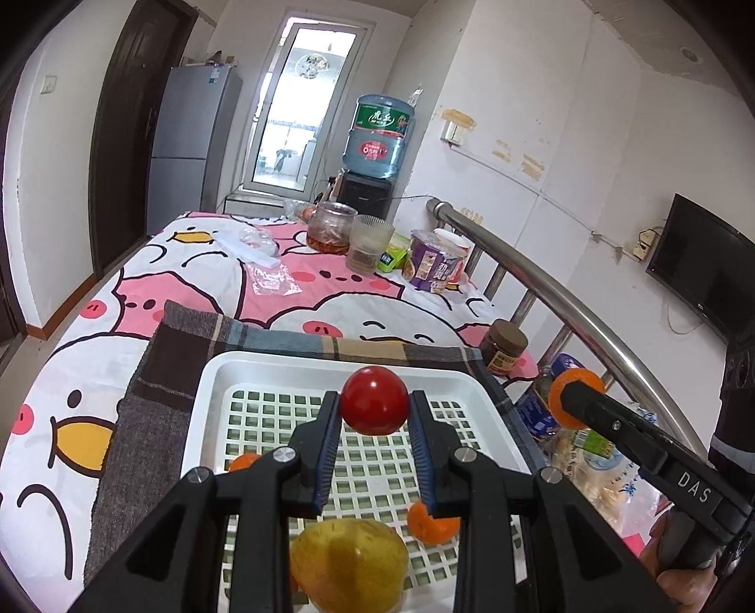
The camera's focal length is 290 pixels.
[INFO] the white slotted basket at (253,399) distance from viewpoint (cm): 25.9
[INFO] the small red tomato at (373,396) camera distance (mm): 108
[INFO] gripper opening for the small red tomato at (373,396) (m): 0.027
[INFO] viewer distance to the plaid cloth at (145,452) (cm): 17.5
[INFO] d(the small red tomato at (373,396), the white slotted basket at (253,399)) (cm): 19.6
